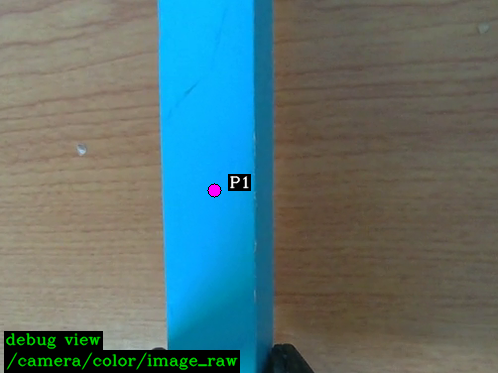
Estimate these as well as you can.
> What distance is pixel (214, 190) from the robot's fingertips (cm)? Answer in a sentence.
The straight-line distance between the gripper tips and pixel (214, 190) is 4.5 cm.
